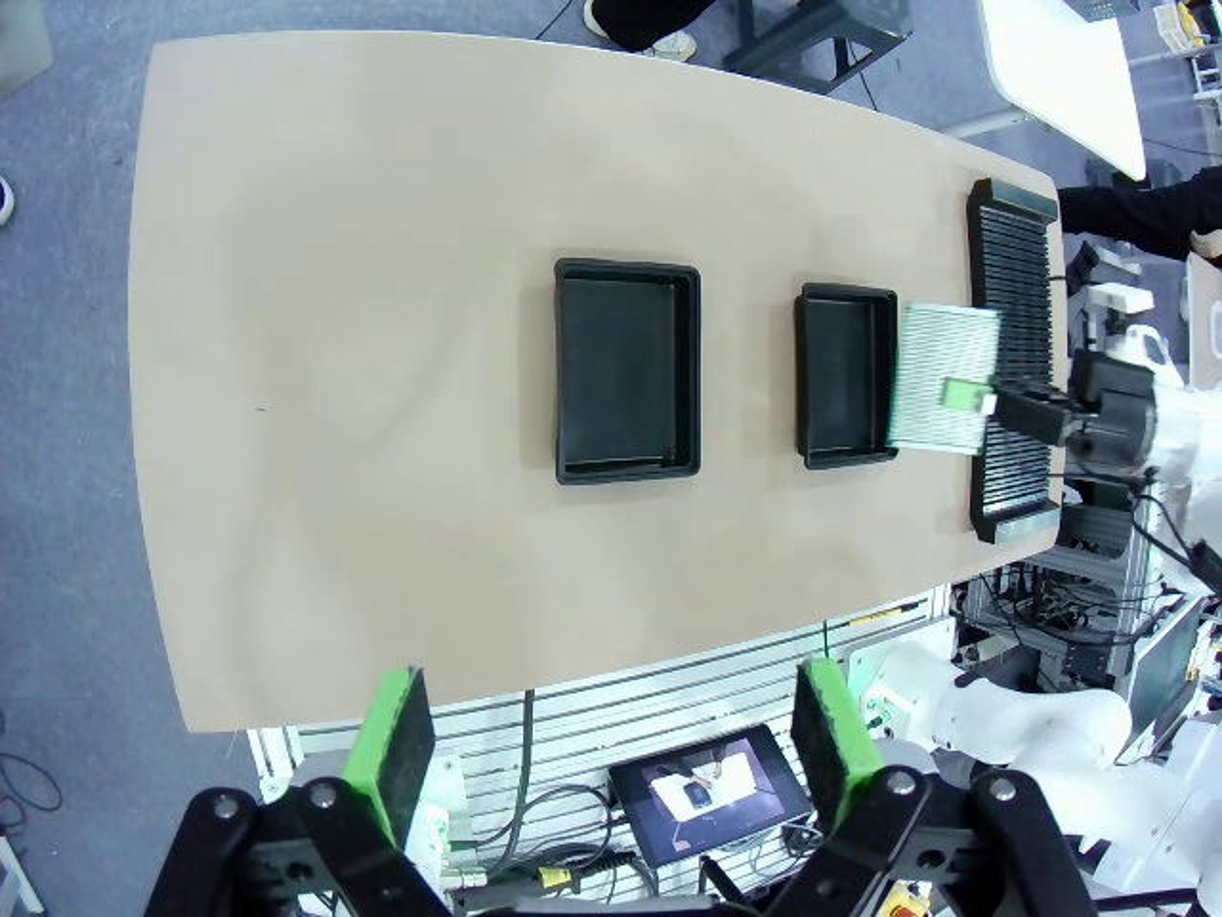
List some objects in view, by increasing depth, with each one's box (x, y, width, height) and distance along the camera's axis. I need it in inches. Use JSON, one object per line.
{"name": "black plastic tray", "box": [556, 260, 143, 223], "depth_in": 24.5}
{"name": "black plastic tray", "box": [794, 285, 103, 185], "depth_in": 28.1}
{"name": "black slotted rack", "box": [968, 180, 92, 364], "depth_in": 31.1}
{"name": "white table", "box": [250, 586, 705, 318], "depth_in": 31.9}
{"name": "tablet computer", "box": [609, 726, 202, 141], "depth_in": 32.2}
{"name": "white table", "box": [943, 0, 203, 180], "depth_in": 34.5}
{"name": "dark gray stool", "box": [1085, 157, 99, 32], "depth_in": 86.8}

